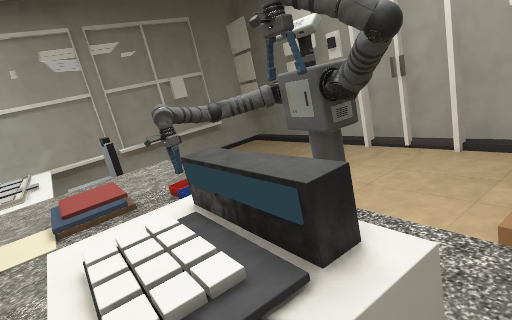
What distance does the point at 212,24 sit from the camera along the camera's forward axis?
652.7cm

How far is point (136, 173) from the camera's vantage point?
81.14 inches

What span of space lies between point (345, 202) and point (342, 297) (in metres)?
0.120

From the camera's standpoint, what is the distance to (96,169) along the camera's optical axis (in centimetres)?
552.2

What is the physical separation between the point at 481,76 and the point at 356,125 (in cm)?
189.2

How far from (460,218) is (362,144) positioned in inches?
99.60

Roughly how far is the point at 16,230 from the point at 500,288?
5.785 ft

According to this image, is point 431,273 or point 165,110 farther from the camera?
point 165,110

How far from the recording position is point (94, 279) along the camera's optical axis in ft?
1.428

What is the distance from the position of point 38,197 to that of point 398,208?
3.233 metres

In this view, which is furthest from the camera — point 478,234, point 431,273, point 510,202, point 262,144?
point 262,144

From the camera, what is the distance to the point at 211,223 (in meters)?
0.571

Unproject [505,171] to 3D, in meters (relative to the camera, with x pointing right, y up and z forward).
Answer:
(2.296, -0.106, 2.857)

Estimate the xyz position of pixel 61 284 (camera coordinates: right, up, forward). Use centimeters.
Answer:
(-32.3, -20.7, 51.5)

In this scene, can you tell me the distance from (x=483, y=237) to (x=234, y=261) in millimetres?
2258

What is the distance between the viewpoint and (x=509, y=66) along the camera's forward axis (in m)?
3.287

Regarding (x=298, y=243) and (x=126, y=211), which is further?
(x=126, y=211)

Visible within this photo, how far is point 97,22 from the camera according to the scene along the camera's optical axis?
5345 mm

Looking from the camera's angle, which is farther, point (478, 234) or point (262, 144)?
point (262, 144)

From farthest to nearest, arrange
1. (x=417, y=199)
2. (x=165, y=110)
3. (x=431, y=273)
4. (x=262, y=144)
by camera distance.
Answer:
(x=262, y=144) → (x=417, y=199) → (x=165, y=110) → (x=431, y=273)

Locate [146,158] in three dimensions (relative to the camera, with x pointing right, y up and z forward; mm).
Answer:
(-2114, 29, 5992)

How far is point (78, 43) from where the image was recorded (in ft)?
17.109

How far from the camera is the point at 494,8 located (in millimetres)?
3234
